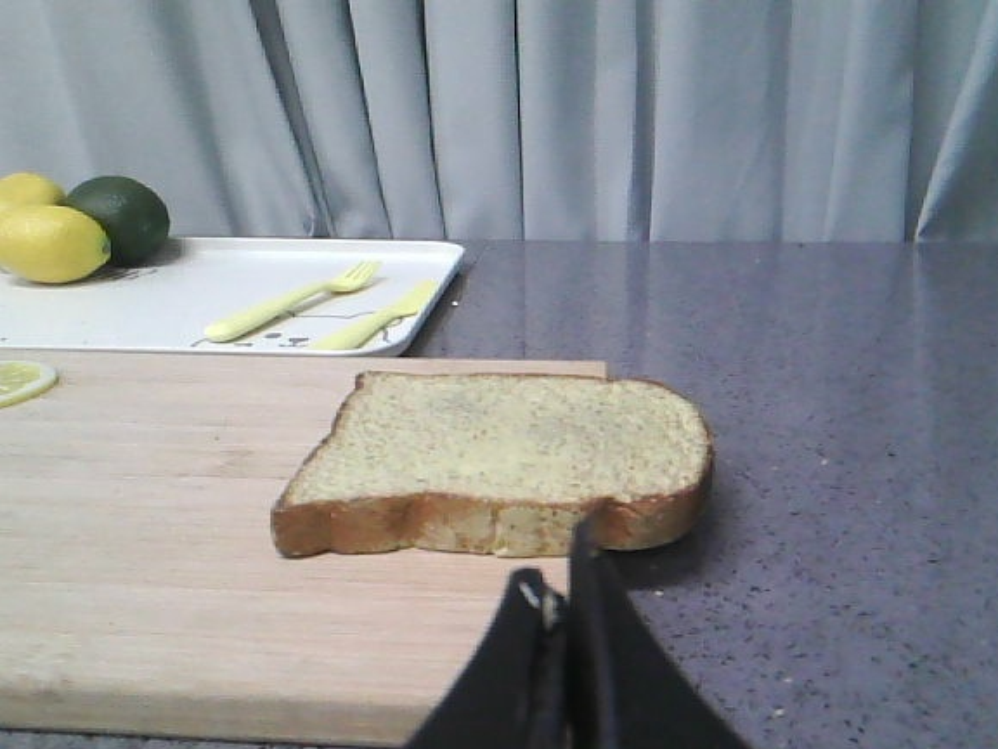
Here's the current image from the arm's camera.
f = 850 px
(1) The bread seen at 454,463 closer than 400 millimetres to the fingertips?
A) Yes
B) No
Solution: A) Yes
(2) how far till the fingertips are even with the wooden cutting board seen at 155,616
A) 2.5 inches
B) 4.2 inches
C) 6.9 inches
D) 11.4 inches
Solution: B) 4.2 inches
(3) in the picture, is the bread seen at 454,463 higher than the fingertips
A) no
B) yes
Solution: B) yes
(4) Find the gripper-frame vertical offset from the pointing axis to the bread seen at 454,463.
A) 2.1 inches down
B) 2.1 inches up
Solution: A) 2.1 inches down
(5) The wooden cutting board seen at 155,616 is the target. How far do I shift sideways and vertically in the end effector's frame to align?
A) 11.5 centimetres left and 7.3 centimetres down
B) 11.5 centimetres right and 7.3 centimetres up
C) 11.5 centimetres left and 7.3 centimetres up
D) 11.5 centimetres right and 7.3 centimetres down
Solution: A) 11.5 centimetres left and 7.3 centimetres down
